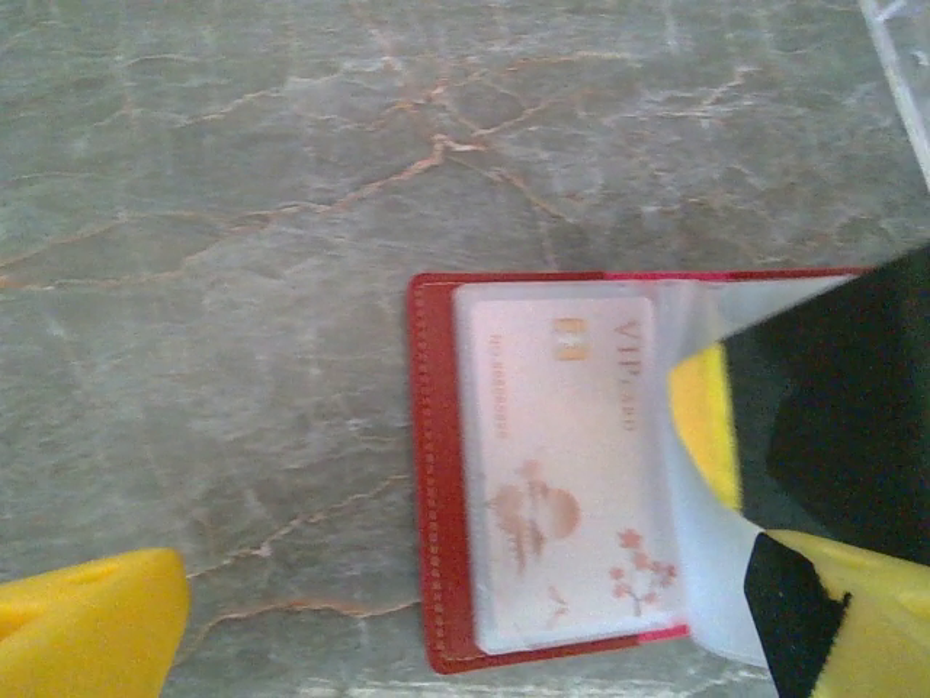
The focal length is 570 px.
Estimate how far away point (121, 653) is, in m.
0.078
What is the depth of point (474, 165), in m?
0.169
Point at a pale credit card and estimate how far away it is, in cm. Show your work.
Location: (573, 551)
Edge pixels: (550, 284), (581, 640)
Size in pixels = sqrt((581 - 550)^2 + (640 - 284)^2) = 357 px
True size ≈ 9.3 cm
Depth = focal length * true size / size in pixels = 570 * 9.3 / 357 = 14.8 cm
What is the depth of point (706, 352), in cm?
11.3
